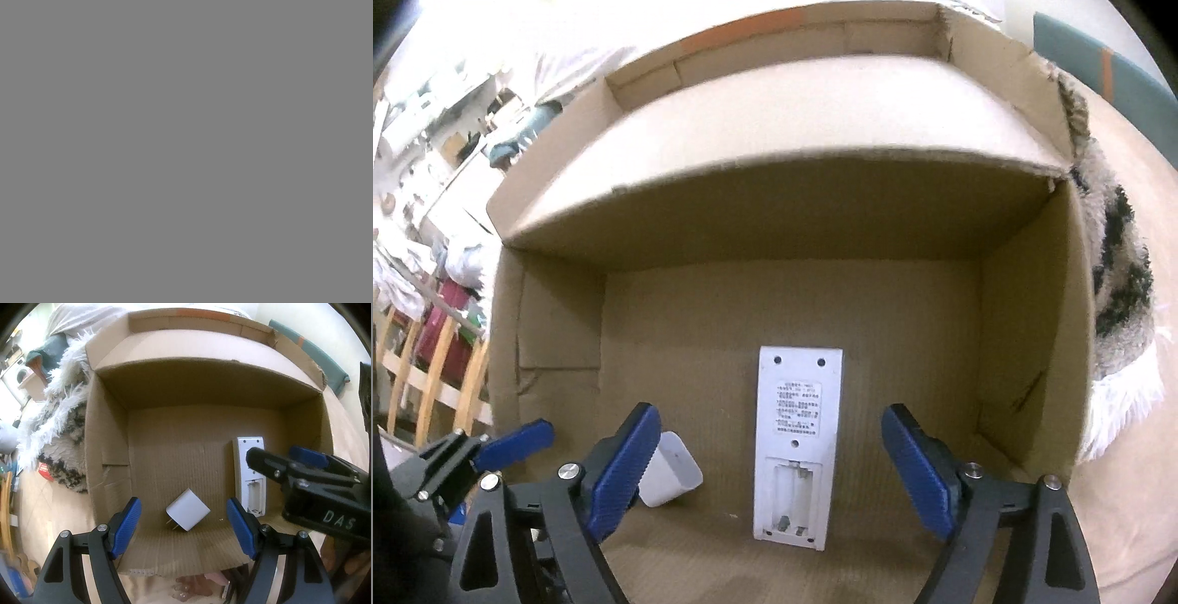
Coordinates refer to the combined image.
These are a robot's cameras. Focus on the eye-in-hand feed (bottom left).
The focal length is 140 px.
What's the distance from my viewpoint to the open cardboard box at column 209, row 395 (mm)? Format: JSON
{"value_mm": 165}
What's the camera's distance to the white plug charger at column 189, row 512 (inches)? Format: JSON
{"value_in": 6.6}
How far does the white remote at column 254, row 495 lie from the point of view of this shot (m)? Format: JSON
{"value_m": 0.184}
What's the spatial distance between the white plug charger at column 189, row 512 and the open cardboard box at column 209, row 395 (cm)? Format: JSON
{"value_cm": 14.8}
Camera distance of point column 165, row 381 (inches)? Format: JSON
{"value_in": 4.9}
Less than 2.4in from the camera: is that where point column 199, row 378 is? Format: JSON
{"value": false}
